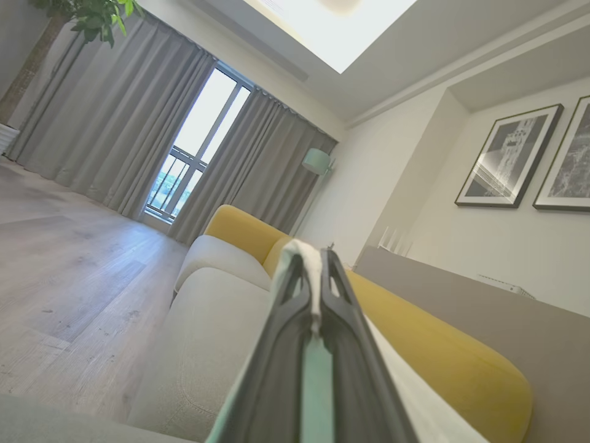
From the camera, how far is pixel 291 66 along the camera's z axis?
343.3 centimetres

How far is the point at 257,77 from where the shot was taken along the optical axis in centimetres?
358.1

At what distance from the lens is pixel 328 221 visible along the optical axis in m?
2.856

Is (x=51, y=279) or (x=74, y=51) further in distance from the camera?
(x=74, y=51)

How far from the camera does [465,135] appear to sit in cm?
210.8

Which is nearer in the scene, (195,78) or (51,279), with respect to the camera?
(51,279)

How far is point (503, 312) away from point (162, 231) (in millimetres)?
3371

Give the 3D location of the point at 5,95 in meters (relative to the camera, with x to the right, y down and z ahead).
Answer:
(-2.318, -1.015, 2.465)

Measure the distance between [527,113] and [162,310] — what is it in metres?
2.340

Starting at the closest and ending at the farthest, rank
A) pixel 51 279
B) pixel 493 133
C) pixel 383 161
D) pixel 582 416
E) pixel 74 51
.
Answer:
pixel 582 416, pixel 51 279, pixel 493 133, pixel 383 161, pixel 74 51

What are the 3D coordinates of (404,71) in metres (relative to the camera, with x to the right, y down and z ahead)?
(0.940, -1.295, 2.565)

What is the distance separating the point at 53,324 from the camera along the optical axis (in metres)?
1.092

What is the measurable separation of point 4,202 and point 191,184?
1.855m

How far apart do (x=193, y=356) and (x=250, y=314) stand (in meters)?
0.426

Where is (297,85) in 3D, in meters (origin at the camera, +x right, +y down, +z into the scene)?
(0.031, -1.637, 3.695)

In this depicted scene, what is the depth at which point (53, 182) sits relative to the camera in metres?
3.086

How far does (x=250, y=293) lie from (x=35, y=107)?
3283 millimetres

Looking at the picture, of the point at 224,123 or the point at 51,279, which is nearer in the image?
the point at 51,279

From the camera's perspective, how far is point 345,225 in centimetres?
248.1

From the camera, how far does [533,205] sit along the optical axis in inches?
53.21

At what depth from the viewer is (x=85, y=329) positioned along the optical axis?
1160 millimetres

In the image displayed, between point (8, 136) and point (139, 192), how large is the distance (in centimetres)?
116.5

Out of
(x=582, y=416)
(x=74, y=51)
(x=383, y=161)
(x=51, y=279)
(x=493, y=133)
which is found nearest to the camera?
(x=582, y=416)
